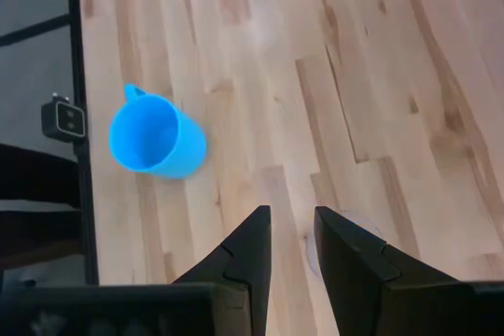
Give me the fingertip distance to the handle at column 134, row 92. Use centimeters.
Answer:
31.8 centimeters
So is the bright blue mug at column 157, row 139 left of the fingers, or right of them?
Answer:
left
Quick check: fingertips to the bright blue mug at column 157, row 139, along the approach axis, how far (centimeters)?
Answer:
29.3 centimeters
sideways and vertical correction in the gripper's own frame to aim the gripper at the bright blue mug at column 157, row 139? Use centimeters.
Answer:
left by 16.2 centimeters, down by 5.0 centimeters
